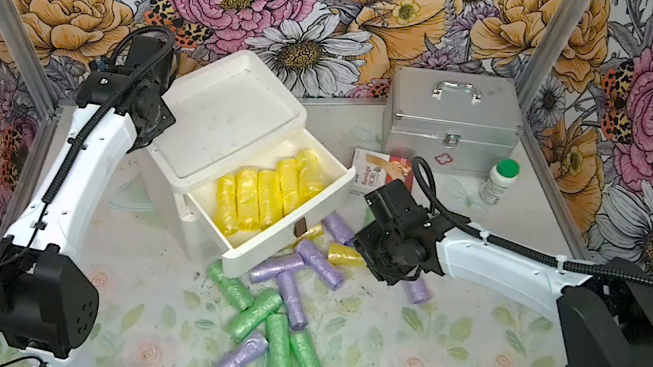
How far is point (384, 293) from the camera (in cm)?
92.3
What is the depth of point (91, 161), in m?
0.531
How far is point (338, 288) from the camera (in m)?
0.924
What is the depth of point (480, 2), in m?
1.070
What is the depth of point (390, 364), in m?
0.843
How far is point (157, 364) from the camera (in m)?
0.843
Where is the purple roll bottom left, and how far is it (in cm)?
(256, 344), 83.3 cm
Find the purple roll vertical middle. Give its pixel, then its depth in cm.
(287, 284), 90.7 cm
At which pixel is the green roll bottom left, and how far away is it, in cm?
(279, 353), 82.5 cm
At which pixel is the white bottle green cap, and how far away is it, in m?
(503, 174), 0.984 m
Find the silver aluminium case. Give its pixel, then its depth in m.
(474, 119), 1.003 m
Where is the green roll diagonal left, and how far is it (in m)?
(267, 304), 0.880 m
